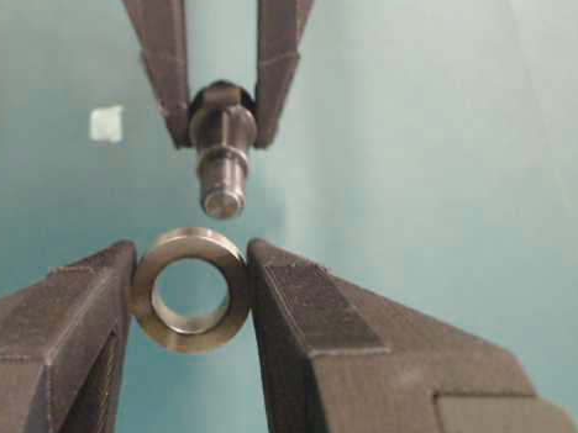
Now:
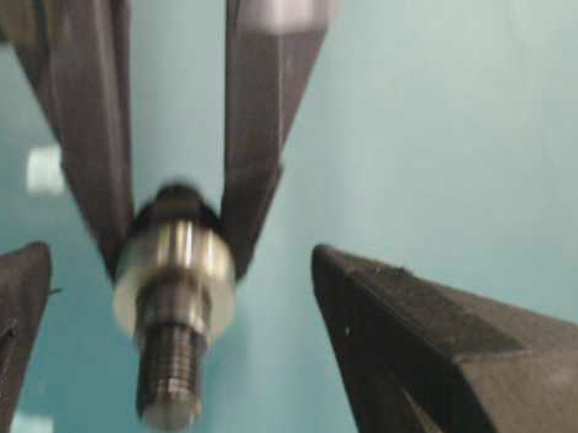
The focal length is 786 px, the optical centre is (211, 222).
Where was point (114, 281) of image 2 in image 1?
[179, 150]
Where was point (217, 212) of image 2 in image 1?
[252, 97]
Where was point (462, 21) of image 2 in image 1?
[449, 6]
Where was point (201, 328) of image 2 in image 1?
[244, 163]
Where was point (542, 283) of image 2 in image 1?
[519, 210]
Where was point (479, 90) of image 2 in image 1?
[464, 60]
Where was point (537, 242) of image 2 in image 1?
[514, 178]
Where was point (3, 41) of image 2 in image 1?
out of view
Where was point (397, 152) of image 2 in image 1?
[394, 107]
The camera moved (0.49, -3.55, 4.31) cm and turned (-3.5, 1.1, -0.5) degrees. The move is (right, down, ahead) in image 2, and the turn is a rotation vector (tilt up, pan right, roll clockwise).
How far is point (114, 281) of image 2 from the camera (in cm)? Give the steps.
Match in image 1: (179, 150)
Lens distortion: small
With the camera's turn undone = (179, 150) rotated by (3.5, -1.1, 0.5) degrees = (164, 101)
Parallax in y = 101 - 281 = -180 px
Pixels from centre = 101 - 222 = -121 px
Depth = (focal length · move down - pixels from centre · move ahead) / parallax = (786 · (-3.55) - (-121) · 4.31) / (-180) = (-2790.3 - (-521.51)) / (-180) = -2268.79 / (-180) = 12.6 cm
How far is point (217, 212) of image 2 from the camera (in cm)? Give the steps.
Match in image 1: (252, 97)
Lens distortion: small
With the camera's turn undone = (252, 97) rotated by (3.5, -1.1, 0.5) degrees = (239, 48)
Parallax in y = 48 - 212 = -164 px
Pixels from centre = 48 - 222 = -174 px
Depth = (focal length · move down - pixels from centre · move ahead) / parallax = (786 · (-3.55) - (-174) · 4.31) / (-164) = (-2790.3 - (-749.94)) / (-164) = -2040.36 / (-164) = 12.4 cm
